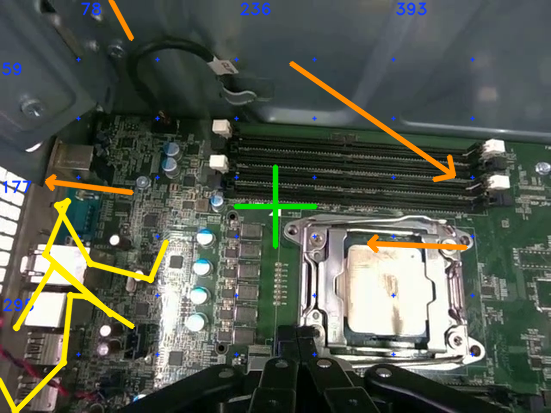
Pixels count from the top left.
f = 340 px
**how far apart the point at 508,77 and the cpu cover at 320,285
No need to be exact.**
Around 13 centimeters

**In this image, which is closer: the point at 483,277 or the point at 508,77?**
The point at 508,77

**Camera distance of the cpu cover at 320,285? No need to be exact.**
Around 17 centimeters

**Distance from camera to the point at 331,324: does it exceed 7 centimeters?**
Yes

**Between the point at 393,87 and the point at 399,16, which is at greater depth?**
The point at 393,87

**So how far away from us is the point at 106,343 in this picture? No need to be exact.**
Around 15 centimeters

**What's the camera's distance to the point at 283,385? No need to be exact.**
Around 10 centimeters

